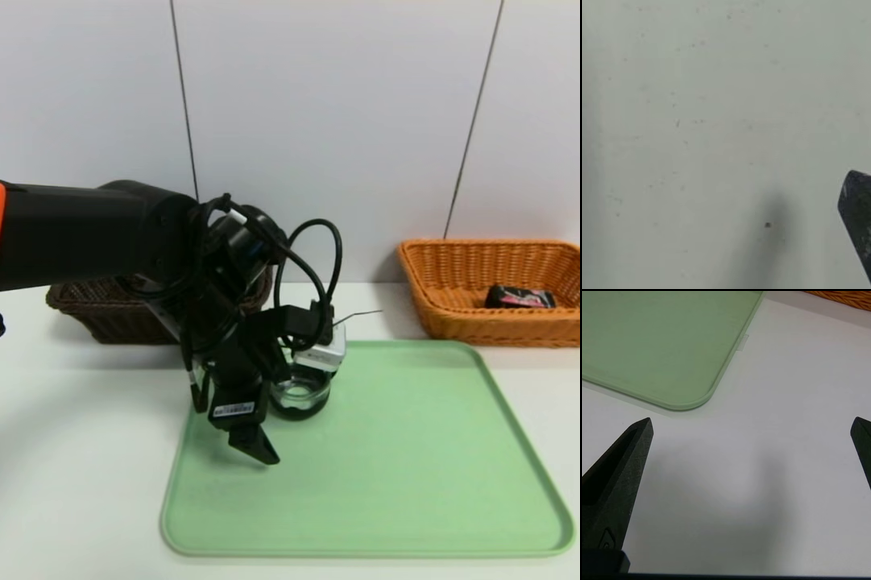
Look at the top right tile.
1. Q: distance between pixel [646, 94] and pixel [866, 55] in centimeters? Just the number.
5.3
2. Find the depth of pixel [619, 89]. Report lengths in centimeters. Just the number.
15.4
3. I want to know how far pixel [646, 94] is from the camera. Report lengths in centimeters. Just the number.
15.5
